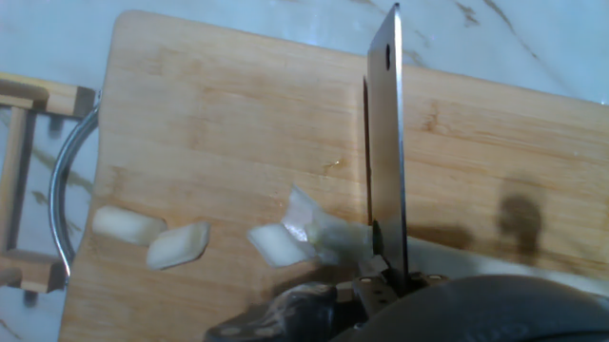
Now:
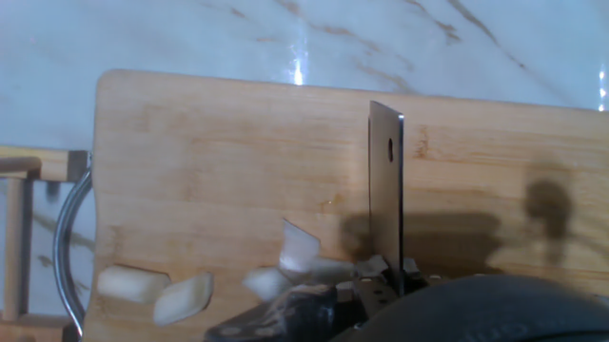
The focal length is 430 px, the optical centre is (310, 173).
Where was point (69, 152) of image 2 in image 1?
[78, 88]
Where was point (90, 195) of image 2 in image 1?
[95, 133]
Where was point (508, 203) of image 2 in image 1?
[508, 184]
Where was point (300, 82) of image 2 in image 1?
[317, 43]
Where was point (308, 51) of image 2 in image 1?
[328, 16]
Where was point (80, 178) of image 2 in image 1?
[86, 115]
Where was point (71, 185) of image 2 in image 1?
[75, 123]
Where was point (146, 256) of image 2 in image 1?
[144, 200]
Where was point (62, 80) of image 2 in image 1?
[78, 16]
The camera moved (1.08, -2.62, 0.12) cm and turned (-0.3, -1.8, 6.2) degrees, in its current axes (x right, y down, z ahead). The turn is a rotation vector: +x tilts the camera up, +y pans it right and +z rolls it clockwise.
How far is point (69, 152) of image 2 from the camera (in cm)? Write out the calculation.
In image 1: (78, 88)
Lens distortion: small
Corrected for the turn = (78, 88) rotated by (0.3, 1.8, -6.2) degrees = (87, 112)
Parallax in y = 112 − 152 = -40 px
Pixels from centre = 112 − 173 = -61 px
Depth = (focal length × move down − pixels from centre × move ahead) ÷ parallax = (430 × (-2.62) − (-61) × 0.12) ÷ (-40) = (-1126.6 − (-7.32)) ÷ (-40) = -1119.28 ÷ (-40) = 28.0 cm
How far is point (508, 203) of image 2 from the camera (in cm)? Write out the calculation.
In image 1: (508, 184)
Lens distortion: small
Corrected for the turn = (508, 184) rotated by (0.3, 1.8, -6.2) degrees = (525, 159)
Parallax in y = 159 − 203 = -44 px
Pixels from centre = 159 − 173 = -14 px
Depth = (focal length × move down − pixels from centre × move ahead) ÷ parallax = (430 × (-2.62) − (-14) × 0.12) ÷ (-44) = (-1126.6 − (-1.68)) ÷ (-44) = -1124.92 ÷ (-44) = 25.6 cm
